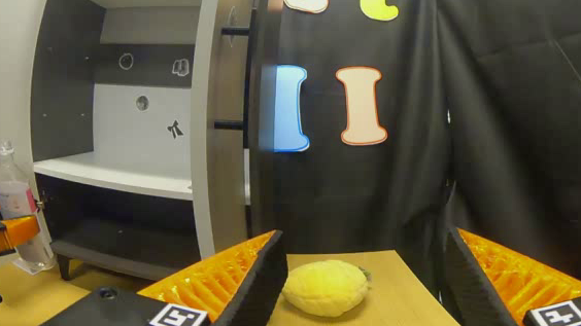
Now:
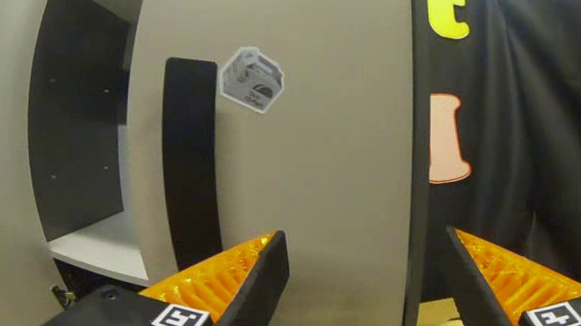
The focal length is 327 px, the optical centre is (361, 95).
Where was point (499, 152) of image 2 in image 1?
[419, 121]
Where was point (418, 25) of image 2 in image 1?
[257, 4]
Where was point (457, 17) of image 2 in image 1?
[388, 1]
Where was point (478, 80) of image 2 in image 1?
[404, 57]
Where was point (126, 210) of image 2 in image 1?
[97, 152]
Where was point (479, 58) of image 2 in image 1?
[407, 36]
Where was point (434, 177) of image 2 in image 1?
[349, 139]
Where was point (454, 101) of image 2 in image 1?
[375, 74]
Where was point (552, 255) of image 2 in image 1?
[467, 222]
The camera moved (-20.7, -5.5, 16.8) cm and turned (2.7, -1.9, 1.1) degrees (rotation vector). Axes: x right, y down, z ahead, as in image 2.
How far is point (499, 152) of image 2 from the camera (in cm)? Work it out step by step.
Match in image 1: (419, 121)
Lens distortion: too large to triangulate
Estimated depth ~ 100.5 cm
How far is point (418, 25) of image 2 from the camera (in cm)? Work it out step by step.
Match in image 1: (257, 4)
Lens distortion: too large to triangulate
Estimated depth ~ 31.9 cm
